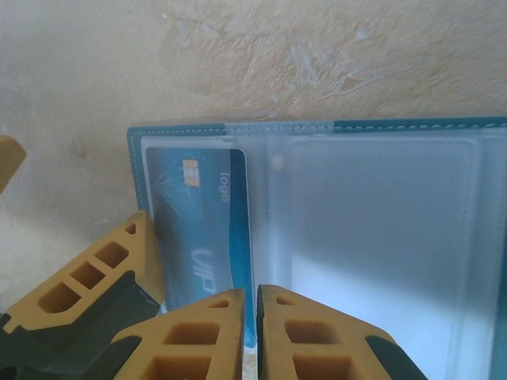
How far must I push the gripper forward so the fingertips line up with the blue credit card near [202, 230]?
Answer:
Still 1.9 in.
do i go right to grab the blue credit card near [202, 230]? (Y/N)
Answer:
N
